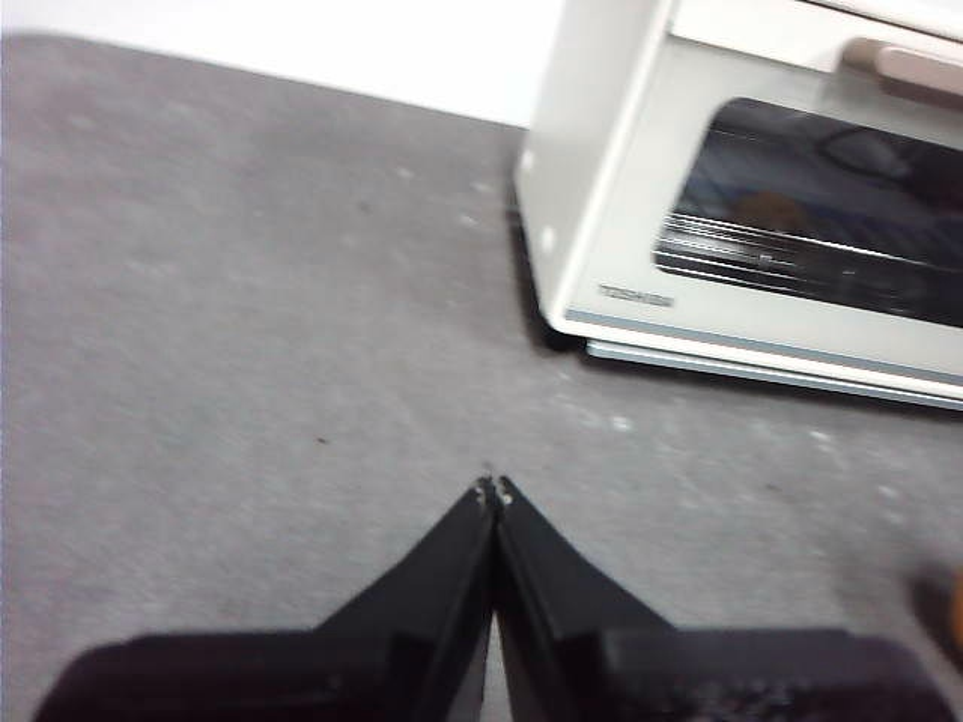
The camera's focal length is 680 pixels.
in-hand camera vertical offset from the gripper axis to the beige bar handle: up 8.3 cm
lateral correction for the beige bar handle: right 16.0 cm
